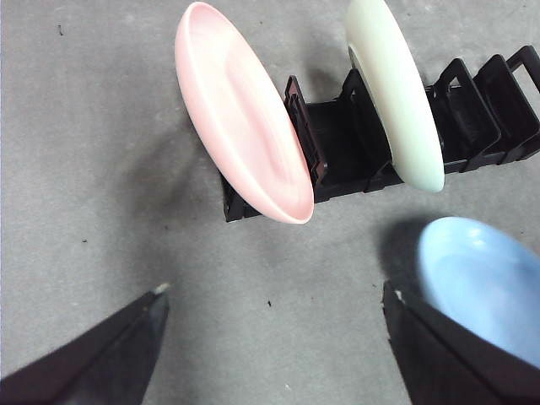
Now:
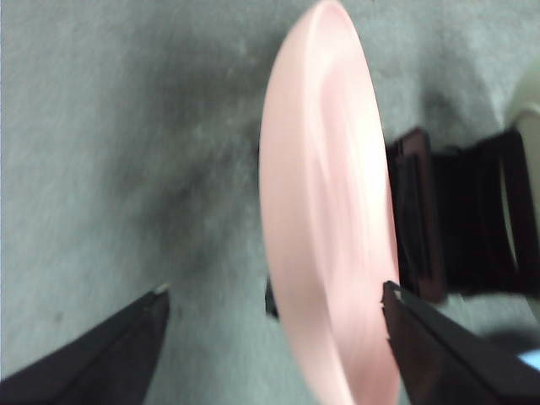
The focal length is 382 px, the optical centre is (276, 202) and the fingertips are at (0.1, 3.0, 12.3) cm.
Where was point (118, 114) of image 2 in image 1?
[103, 116]
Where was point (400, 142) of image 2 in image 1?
[287, 93]
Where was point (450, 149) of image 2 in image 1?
[332, 100]
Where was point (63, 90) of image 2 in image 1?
[65, 108]
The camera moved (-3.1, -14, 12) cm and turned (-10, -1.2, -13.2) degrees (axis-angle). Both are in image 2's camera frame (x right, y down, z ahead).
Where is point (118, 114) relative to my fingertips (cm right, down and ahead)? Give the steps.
Match in image 1: (103, 116)
Lens distortion: small
Without the rotation = (103, 116) rotated by (10, 1.2, 13.2) degrees = (135, 4)
Parallax in y = 4 - 114 = -110 px
Pixels from centre = 4 - 202 = -198 px
Depth = (focal length * move down - pixels from centre * move ahead) / parallax = (382 * (-14) - (-198) * 12) / (-110) = (-5348 - (-2376)) / (-110) = -2972 / (-110) = 27.0 cm
Right of the camera = (x - centre x) * depth / focal length = (118 - 276) * 27.0 / 382 = -11.2 cm
Down from the camera = (y - centre y) * depth / focal length = (114 - 202) * 27.0 / 382 = -6.2 cm
From the fingertips = (right, down, depth) - fingertips = (-11.2, -6.2, 27.0) - (0.1, 3.0, 12.3) = (-11.3, -9.2, 14.7) cm
Is that point where the fingertips would close? no
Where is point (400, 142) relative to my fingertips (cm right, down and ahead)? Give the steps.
Match in image 1: (287, 93)
Lens distortion: small
Without the rotation = (287, 93) rotated by (10, 1.2, 13.2) degrees = (330, 24)
Parallax in y = 24 - 142 = -118 px
Pixels from centre = 24 - 202 = -178 px
Depth = (focal length * move down - pixels from centre * move ahead) / parallax = (382 * (-14) - (-178) * 12) / (-118) = (-5348 - (-2136)) / (-118) = -3212 / (-118) = 27.2 cm
Right of the camera = (x - centre x) * depth / focal length = (400 - 276) * 27.2 / 382 = 8.8 cm
Down from the camera = (y - centre y) * depth / focal length = (142 - 202) * 27.2 / 382 = -4.3 cm
From the fingertips = (right, down, depth) - fingertips = (8.8, -4.3, 27.2) - (0.1, 3.0, 12.3) = (8.7, -7.3, 14.9) cm
Is that point where the fingertips would close? no
